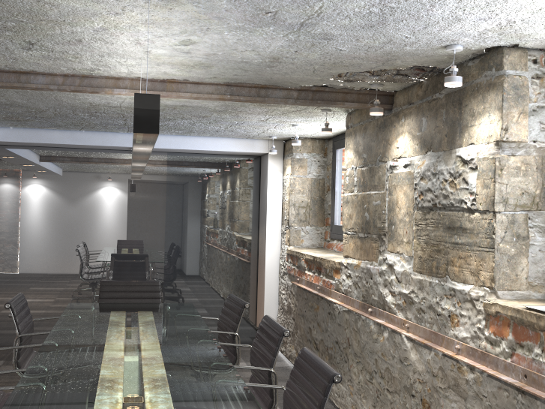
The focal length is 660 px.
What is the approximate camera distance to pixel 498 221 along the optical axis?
2.87 meters

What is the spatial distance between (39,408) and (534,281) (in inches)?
81.7

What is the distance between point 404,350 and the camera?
12.2 ft

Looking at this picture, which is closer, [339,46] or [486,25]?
[486,25]

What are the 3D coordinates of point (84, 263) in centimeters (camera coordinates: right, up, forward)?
(-193, -60, 675)

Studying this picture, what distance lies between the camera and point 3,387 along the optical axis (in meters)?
2.69

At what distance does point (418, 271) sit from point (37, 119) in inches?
143

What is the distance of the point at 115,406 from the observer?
2353 mm

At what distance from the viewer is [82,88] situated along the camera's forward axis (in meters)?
3.65

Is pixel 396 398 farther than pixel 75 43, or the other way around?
pixel 396 398

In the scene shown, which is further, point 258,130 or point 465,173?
point 258,130

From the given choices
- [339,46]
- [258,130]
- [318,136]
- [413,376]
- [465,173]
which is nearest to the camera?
[339,46]

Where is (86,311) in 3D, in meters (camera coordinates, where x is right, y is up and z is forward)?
(-1.26, -0.72, 4.45)

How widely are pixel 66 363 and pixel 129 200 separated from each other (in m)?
4.00

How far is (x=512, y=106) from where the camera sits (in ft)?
9.34

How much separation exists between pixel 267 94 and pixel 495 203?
1.57 meters

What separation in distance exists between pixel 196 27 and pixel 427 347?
199 centimetres

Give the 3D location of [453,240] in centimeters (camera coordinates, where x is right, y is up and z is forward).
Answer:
(87, -17, 322)

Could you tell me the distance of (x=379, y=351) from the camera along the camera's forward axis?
4.08 meters

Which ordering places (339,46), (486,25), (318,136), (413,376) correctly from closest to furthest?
(486,25) < (339,46) < (413,376) < (318,136)

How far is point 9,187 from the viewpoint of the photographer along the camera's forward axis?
21.7 ft

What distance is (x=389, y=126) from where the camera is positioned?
4045 millimetres

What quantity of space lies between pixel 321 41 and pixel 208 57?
0.62 metres
